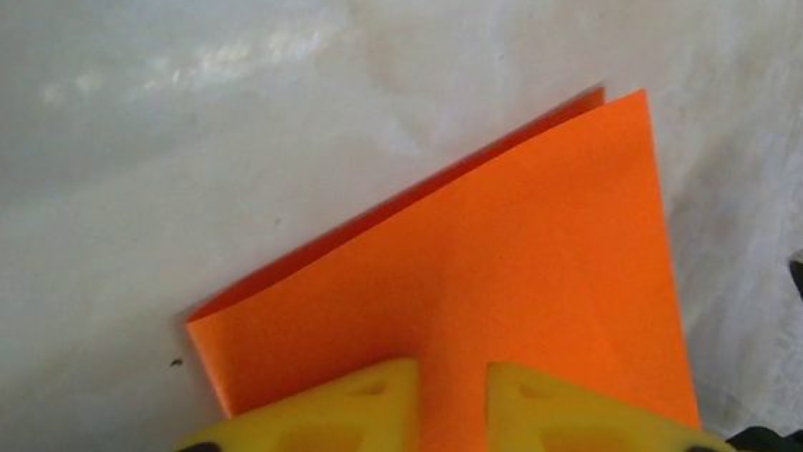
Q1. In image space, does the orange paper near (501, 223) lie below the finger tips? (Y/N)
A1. N

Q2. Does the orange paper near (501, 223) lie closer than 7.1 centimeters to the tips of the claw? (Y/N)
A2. Y

